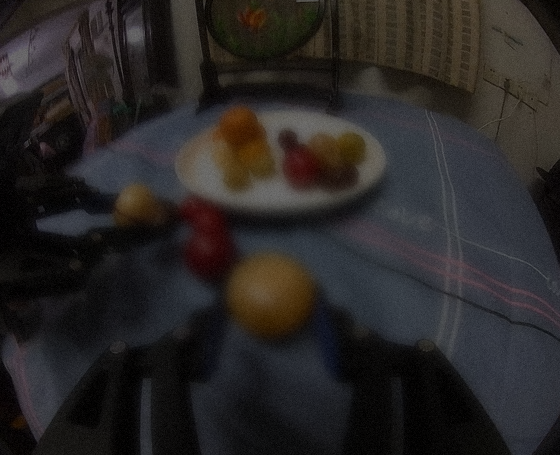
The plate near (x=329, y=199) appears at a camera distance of 6.9 inches.
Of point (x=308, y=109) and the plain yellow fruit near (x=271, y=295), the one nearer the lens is the plain yellow fruit near (x=271, y=295).
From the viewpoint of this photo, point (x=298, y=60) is 33.2 inches away.
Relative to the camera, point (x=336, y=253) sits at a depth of 7.0 inches.
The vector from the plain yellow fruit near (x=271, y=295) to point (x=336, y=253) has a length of 3.8 inches.
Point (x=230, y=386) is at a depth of 4.4 inches.
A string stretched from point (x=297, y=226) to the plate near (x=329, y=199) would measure 1.6 inches.
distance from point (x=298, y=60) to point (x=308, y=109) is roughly 24.8 inches
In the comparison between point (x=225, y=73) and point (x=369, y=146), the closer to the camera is point (x=369, y=146).
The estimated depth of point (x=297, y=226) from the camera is 7.9 inches.
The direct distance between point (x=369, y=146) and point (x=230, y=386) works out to 11.4 inches.
